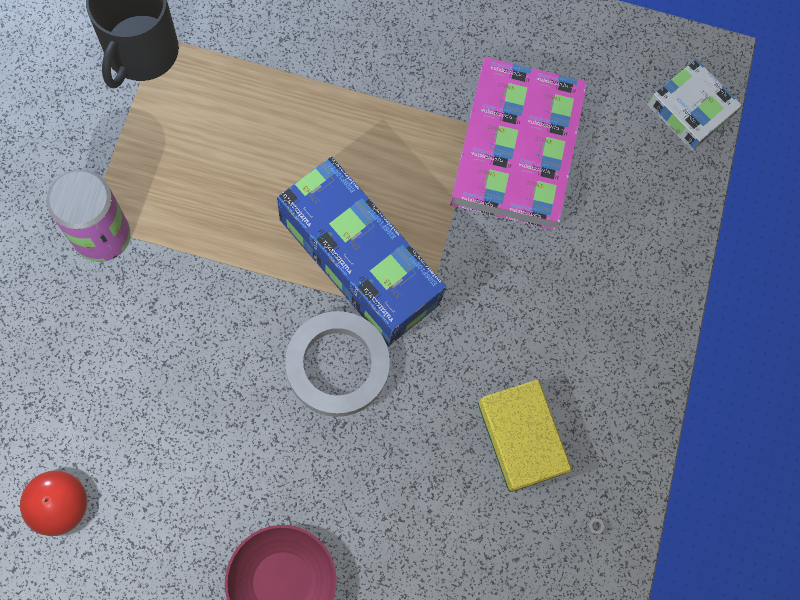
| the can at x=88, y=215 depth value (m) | 1.09 |
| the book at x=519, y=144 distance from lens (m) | 1.25 |
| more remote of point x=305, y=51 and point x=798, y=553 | point x=798, y=553 |
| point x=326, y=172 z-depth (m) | 1.17 |
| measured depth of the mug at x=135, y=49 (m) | 1.19 |
